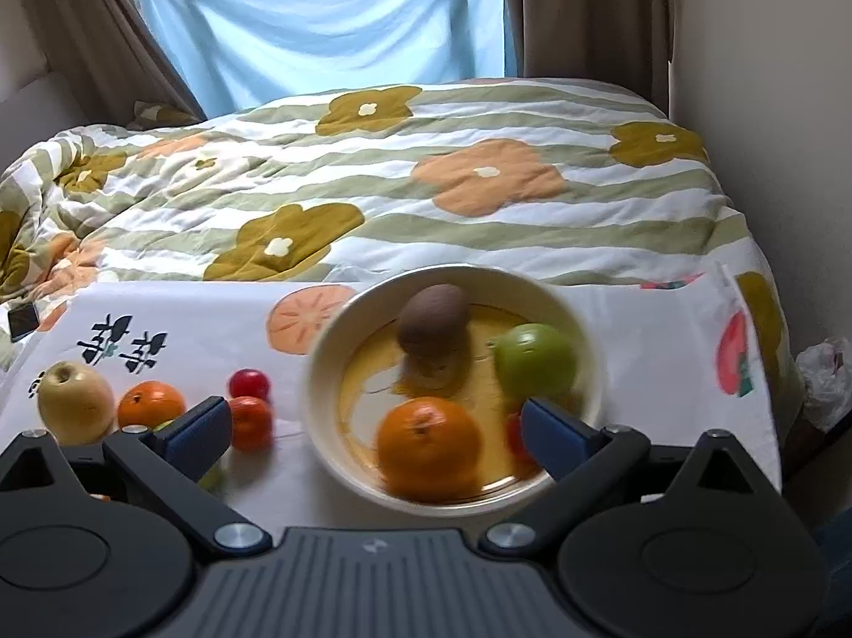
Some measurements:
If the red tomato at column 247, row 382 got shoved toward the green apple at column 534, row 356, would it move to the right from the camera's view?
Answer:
yes
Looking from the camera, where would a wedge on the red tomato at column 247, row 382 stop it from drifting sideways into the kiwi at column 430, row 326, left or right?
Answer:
right
